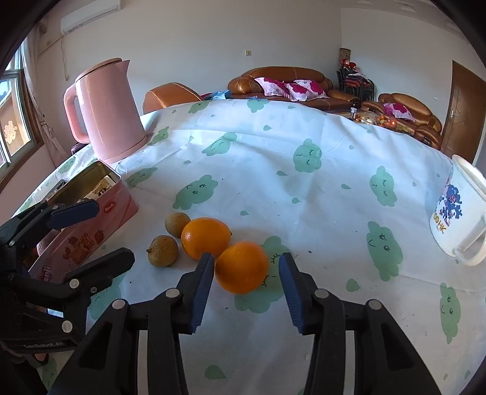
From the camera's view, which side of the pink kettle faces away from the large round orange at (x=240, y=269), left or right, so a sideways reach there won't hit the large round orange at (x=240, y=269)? left
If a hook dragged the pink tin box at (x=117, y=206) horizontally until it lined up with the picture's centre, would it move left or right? right
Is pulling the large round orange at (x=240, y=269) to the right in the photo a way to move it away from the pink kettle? yes
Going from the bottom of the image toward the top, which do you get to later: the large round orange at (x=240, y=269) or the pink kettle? the pink kettle
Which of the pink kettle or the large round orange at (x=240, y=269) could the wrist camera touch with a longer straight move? the pink kettle
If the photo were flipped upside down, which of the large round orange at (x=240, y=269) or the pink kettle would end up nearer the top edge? the large round orange
